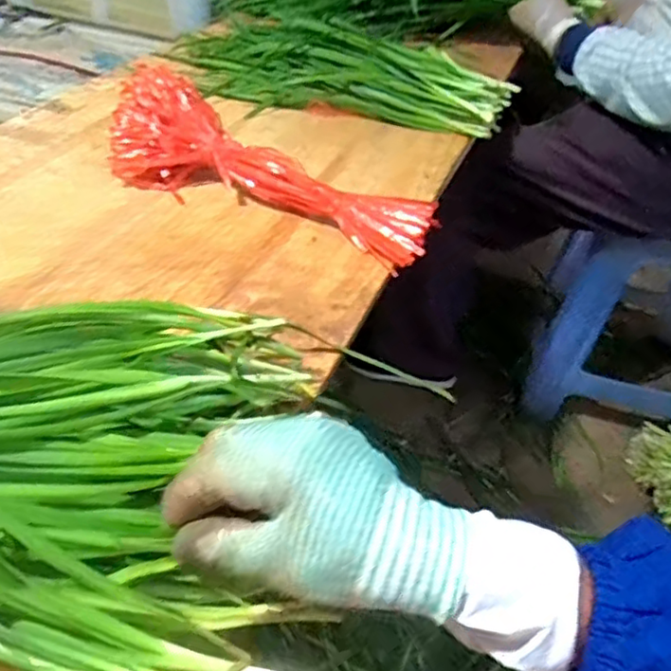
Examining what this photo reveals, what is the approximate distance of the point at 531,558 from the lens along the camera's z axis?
27.8 cm

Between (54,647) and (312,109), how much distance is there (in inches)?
25.87

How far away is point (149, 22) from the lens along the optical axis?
165.9 centimetres

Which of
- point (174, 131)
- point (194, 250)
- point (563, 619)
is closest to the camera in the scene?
point (563, 619)

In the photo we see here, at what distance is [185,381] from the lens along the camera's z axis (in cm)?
33.7

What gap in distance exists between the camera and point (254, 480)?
267 mm

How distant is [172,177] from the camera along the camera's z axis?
616mm

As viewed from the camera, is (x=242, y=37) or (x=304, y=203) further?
(x=242, y=37)

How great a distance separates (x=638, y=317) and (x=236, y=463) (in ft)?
5.298

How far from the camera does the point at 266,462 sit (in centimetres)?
26.7

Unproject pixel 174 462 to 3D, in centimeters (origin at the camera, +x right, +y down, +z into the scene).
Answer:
(-8.0, 6.3, 32.0)

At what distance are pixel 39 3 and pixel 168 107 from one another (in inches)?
61.58

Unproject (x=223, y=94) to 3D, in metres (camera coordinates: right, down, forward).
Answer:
(-0.137, -0.295, 0.788)

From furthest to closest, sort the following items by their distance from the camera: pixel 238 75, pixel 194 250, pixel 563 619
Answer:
1. pixel 238 75
2. pixel 194 250
3. pixel 563 619

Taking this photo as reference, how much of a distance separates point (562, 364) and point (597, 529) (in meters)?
0.312

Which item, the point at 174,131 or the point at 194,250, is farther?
the point at 174,131

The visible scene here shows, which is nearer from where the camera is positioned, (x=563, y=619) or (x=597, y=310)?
(x=563, y=619)

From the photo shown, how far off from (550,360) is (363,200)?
852 mm

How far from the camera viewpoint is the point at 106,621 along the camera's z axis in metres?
0.273

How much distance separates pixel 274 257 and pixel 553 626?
14.44 inches

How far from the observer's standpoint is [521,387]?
1355mm

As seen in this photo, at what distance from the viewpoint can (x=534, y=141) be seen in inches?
38.63

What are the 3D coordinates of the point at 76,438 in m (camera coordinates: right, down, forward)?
(-0.125, 0.050, 0.312)
